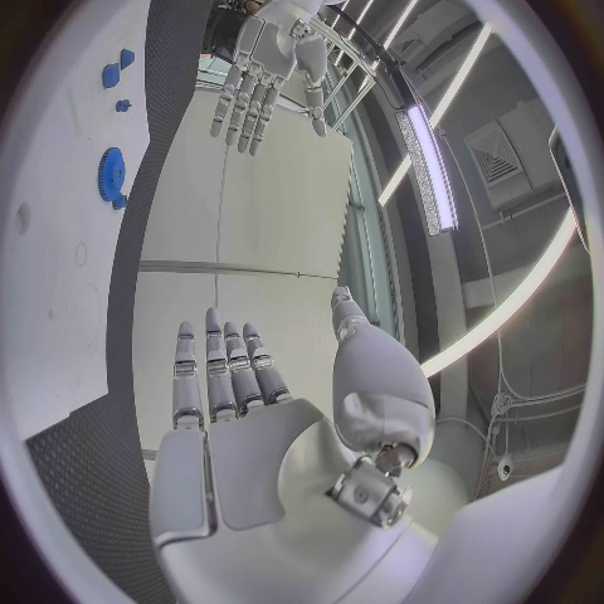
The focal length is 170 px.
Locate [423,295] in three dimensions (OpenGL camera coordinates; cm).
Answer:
(175.6, 7.6, -196.9)

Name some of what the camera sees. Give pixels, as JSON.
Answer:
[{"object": "board", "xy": [50, 278]}, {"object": "gear", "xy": [111, 170]}]

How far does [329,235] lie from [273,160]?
0.63 metres

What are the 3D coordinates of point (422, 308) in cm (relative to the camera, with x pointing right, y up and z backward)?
(174.7, -7.8, -198.6)

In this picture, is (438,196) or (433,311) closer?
(438,196)

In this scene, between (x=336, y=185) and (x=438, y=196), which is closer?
(x=438, y=196)

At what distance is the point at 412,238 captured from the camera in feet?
6.84

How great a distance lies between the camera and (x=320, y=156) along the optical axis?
1.10 meters

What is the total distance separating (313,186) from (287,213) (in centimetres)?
26.8

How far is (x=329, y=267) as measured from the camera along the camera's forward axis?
1.39 m

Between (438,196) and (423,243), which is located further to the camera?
(423,243)

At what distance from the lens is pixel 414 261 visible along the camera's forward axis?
207.6cm

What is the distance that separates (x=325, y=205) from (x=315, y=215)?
4.36 inches

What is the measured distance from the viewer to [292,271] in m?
1.28

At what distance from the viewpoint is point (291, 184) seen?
109.3cm

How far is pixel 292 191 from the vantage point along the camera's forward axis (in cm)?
111.2

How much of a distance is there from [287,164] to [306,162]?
0.480 ft

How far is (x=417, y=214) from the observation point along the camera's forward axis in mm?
1967
